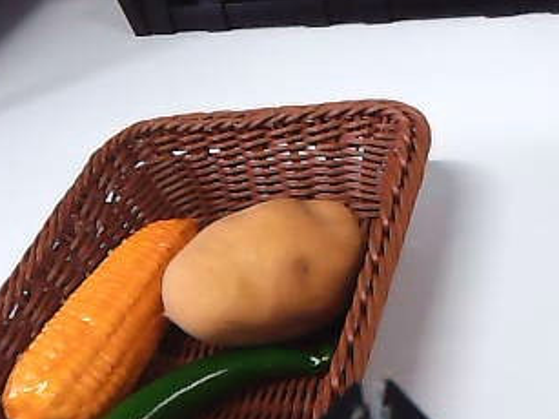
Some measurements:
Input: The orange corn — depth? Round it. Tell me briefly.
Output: The depth at the orange corn is 36 cm.
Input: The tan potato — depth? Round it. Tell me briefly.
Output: The depth at the tan potato is 35 cm.
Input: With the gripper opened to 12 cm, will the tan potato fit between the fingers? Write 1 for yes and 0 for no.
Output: 1
